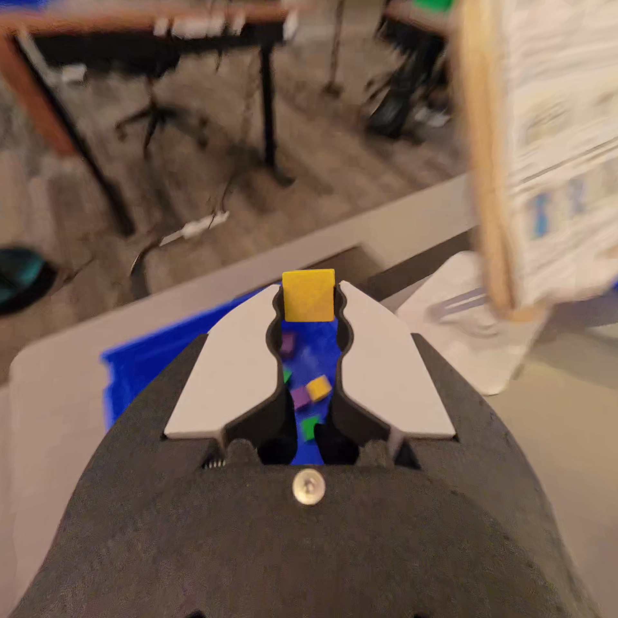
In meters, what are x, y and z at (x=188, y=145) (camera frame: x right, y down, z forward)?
(-0.941, -1.277, 2.020)

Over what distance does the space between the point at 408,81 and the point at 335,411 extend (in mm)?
2783

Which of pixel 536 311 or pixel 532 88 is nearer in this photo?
pixel 532 88

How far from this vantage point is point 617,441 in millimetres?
315

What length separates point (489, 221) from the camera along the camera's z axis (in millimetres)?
174

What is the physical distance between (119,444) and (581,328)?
0.578 meters

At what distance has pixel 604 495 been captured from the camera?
28.3 centimetres

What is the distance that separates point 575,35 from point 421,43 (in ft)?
8.164

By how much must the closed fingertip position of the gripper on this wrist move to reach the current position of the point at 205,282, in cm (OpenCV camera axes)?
(-16.6, -3.2, 27.0)

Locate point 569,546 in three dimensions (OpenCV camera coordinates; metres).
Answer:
(0.259, 0.236, 0.258)

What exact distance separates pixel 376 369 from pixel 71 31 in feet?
4.750

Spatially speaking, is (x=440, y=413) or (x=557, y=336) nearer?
(x=440, y=413)

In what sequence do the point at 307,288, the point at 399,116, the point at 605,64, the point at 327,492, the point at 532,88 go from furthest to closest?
the point at 399,116 > the point at 605,64 > the point at 532,88 > the point at 307,288 > the point at 327,492

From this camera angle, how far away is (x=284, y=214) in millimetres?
1637

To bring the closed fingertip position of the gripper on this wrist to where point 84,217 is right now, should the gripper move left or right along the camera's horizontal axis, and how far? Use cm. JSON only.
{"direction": "left", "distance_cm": 131.3}

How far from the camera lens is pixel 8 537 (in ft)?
0.789

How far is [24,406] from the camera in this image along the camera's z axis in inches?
11.79

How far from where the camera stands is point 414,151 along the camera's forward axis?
2171 mm

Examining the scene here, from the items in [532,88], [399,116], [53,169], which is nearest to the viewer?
[532,88]

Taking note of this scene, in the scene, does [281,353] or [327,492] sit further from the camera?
[281,353]

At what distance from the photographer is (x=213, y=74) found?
112.08 inches

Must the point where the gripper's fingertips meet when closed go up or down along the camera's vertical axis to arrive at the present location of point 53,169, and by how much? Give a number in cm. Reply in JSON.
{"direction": "up", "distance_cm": 92.9}

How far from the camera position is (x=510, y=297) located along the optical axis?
19.6cm

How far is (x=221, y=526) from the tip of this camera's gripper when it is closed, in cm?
11.1

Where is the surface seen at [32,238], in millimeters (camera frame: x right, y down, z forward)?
(-1497, -382, 1403)

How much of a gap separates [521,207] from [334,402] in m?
0.201

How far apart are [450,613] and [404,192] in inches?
83.04
